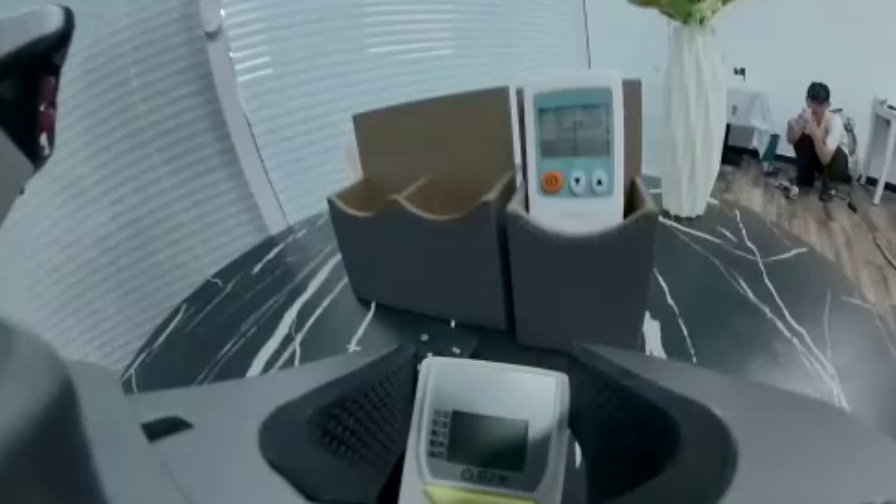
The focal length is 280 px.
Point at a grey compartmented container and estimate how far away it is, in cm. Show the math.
Location: (578, 289)
Opposite edges: (509, 265), (653, 261)
Apparent size = √((653 - 509)² + (265 - 261)²) = 144 px
Physical size ≈ 8.3 cm
Depth = focal length · physical size / apparent size = 280 · 8.3 / 144 = 16.1 cm
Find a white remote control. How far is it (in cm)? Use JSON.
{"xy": [488, 433], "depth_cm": 7.9}
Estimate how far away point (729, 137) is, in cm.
212.7
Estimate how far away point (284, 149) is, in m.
0.46
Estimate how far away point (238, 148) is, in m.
0.38
